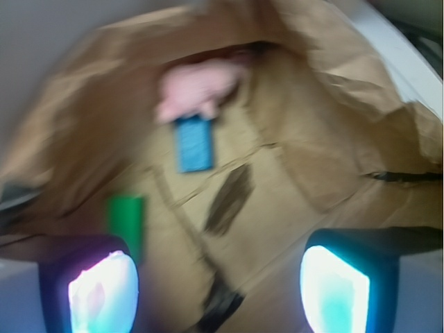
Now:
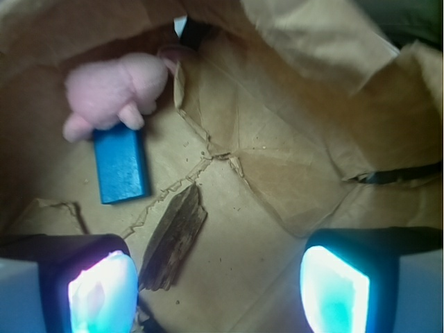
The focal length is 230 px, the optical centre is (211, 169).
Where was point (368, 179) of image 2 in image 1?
[381, 176]
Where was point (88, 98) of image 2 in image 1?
[179, 93]
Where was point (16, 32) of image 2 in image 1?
[139, 44]
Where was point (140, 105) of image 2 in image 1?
[216, 100]
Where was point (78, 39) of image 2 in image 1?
[178, 50]
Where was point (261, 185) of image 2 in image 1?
[297, 170]
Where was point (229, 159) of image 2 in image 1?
[274, 148]
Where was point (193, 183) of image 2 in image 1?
[246, 163]
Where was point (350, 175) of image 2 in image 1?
[366, 172]
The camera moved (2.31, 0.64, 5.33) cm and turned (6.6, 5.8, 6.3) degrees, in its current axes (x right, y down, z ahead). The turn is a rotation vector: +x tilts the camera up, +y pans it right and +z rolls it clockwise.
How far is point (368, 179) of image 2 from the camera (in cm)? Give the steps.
Match in image 1: (381, 176)
Lens distortion: too large to triangulate
Estimated depth ≈ 13.5 cm
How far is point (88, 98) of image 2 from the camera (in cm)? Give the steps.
Match in image 1: (179, 93)
Lens distortion: small
Without the rotation = (179, 93) rotated by (-6.6, -5.8, -6.3) degrees = (149, 125)
Parallax in x = 149 − 88 = 61 px
Pixels from centre = 149 − 211 = -62 px
Depth = (focal length × move right − pixels from centre × move ahead) / parallax = (230 × 2.31 − (-62) × 5.33) / 61 = (531.3 − (-330.46)) / 61 = 861.76 / 61 = 14.1 cm
